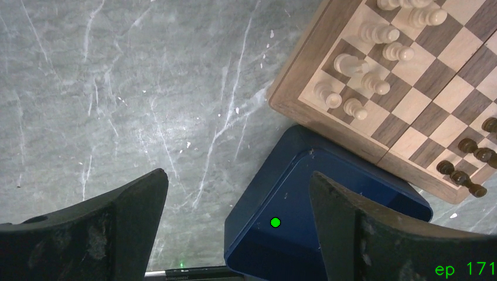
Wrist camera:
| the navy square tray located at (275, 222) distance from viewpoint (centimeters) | 35.1 |
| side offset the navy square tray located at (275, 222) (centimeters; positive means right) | 4.4 |
